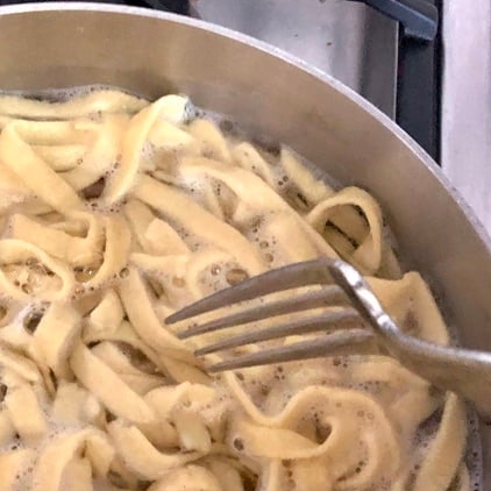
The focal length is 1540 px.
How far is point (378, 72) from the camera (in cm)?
58.9
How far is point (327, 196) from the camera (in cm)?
55.1
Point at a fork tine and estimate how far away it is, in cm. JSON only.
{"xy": [287, 331], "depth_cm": 47.7}
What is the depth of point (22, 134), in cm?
55.8
